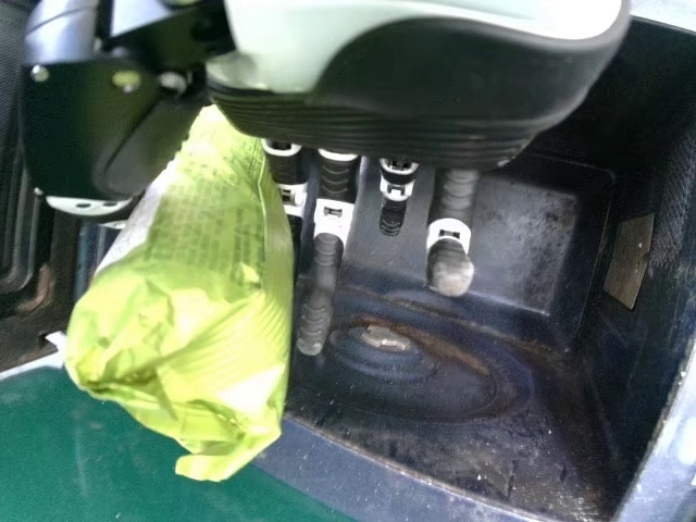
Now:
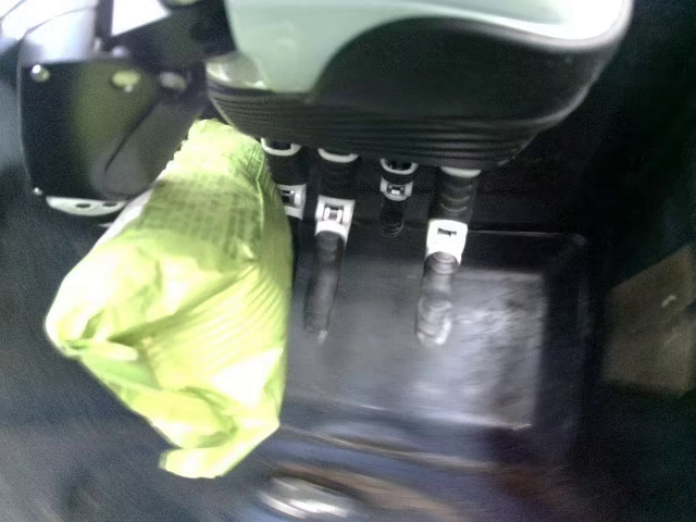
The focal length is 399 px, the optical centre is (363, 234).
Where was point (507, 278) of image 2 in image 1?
[548, 195]
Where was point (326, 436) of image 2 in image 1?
[395, 300]
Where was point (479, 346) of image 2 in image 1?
[520, 245]
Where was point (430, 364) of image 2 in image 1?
[478, 253]
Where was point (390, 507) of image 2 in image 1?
[439, 353]
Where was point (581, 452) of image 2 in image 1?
[580, 341]
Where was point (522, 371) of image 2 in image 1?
[550, 270]
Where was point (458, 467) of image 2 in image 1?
[490, 335]
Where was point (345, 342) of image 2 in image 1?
[416, 227]
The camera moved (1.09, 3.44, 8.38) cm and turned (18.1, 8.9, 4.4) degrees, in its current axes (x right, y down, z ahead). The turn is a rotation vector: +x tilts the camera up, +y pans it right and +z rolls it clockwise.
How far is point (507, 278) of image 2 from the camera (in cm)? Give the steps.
Match in image 1: (548, 195)
Lens distortion: too large to triangulate
Depth ≈ 31.5 cm
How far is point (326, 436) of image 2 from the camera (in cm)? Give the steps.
Match in image 1: (395, 300)
Lens distortion: too large to triangulate
Depth ≈ 29.7 cm
